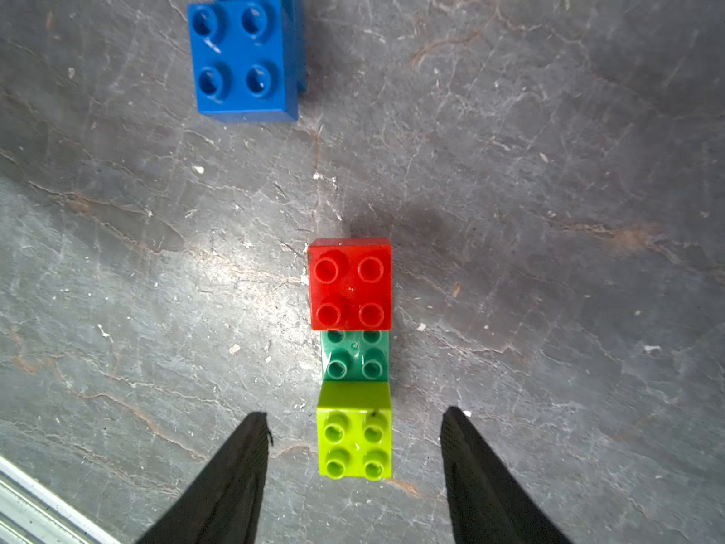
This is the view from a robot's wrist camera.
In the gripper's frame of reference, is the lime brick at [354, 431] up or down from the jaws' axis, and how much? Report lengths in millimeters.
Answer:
Down 28 mm.
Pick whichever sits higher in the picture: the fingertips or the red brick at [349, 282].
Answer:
The red brick at [349, 282].
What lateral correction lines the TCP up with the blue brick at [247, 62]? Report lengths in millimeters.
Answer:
Left 35 mm.
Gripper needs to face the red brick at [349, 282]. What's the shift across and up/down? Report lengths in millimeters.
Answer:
Left 1 mm; up 32 mm.
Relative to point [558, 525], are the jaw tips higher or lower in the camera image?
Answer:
Higher.
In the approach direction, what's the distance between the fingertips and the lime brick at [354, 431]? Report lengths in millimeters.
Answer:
23 mm.
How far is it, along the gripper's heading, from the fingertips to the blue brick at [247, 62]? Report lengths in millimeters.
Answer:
55 mm.
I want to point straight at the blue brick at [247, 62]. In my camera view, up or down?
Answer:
Up.
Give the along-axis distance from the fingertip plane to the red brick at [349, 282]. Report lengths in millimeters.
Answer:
36 mm.
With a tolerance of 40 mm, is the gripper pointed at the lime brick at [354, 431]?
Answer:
Yes.
